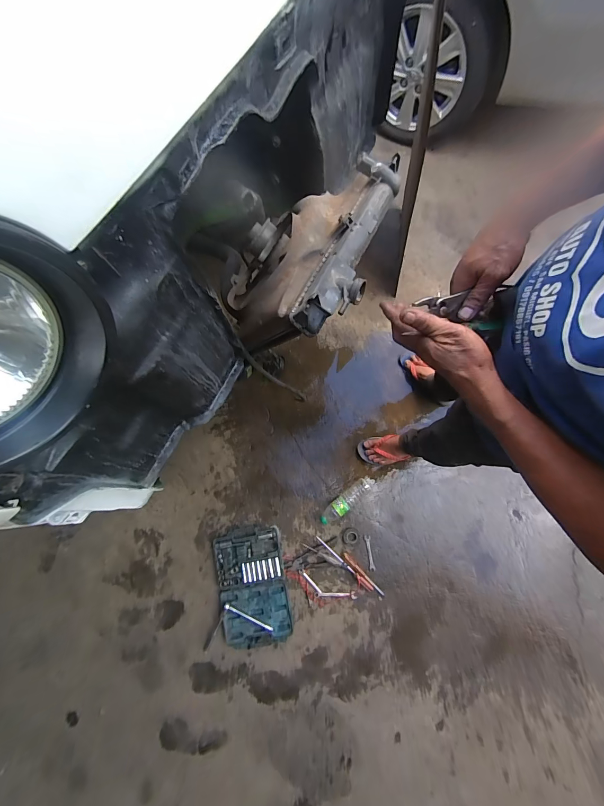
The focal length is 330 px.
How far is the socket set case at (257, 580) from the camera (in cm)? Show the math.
Edge pixels: (242, 527), (260, 646)
Actual size across the line of sight ≈ 43.5 cm
Size in pixels = √((260 − 242)² + (646 − 527)²) = 120 px
Distance from the camera = focal length × actual size ÷ size in pixels = 330 × 43.5 ÷ 120 = 119.6 cm
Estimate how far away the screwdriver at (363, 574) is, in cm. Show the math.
Edge pixels: (343, 553), (382, 597)
Actual size across the line of sight ≈ 22.0 cm
Size in pixels = √((382 − 343)² + (597 − 553)²) = 59 px
Distance from the camera = focal length × actual size ÷ size in pixels = 330 × 22.0 ÷ 59 = 123.1 cm
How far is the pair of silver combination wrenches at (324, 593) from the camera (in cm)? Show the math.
Edge pixels: (299, 574), (354, 597)
Actual size across the line of sight ≈ 21.8 cm
Size in pixels = √((354 − 299)² + (597 − 574)²) = 60 px
Distance from the camera = focal length × actual size ÷ size in pixels = 330 × 21.8 ÷ 60 = 119.9 cm
